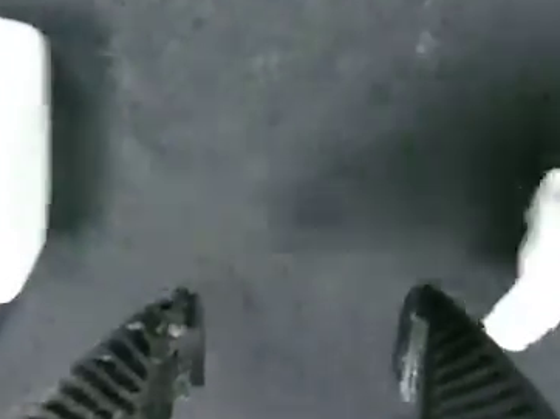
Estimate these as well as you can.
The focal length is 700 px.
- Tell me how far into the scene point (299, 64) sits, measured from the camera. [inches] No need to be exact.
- 5 inches
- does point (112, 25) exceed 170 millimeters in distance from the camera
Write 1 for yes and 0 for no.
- 0
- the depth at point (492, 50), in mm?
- 111 millimeters
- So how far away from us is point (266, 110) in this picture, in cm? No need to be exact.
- 12 centimeters
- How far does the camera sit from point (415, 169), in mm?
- 126 millimeters
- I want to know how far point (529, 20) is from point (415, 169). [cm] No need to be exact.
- 3 centimeters
